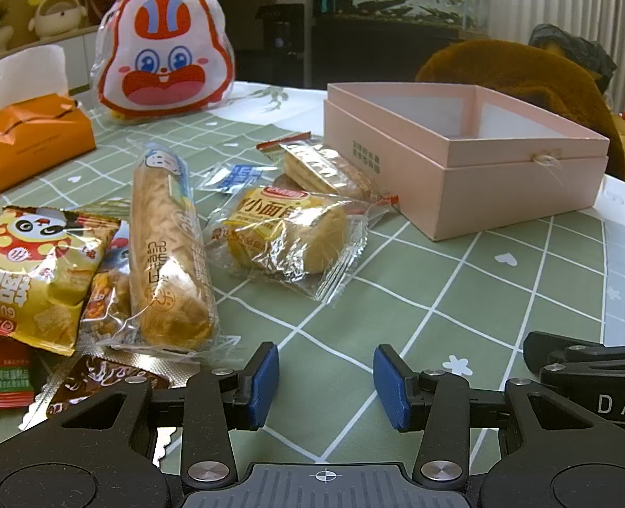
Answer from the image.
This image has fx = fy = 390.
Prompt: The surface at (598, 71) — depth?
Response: 1672 mm

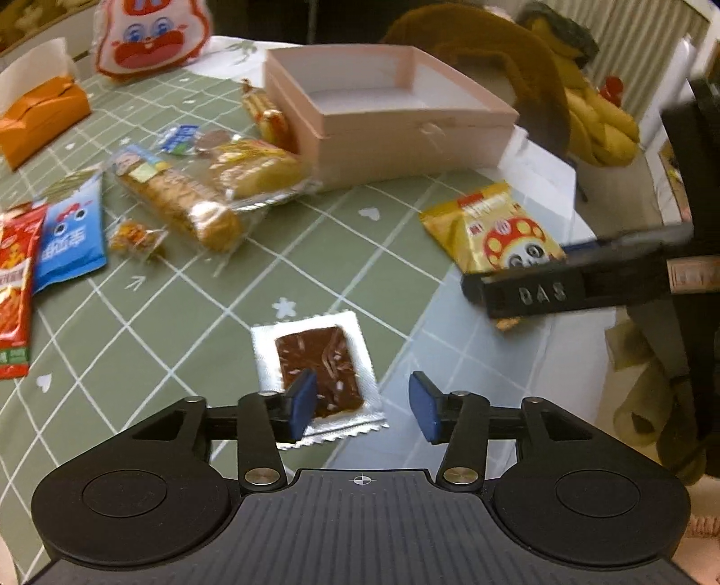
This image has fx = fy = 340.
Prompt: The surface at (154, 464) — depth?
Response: 56 mm

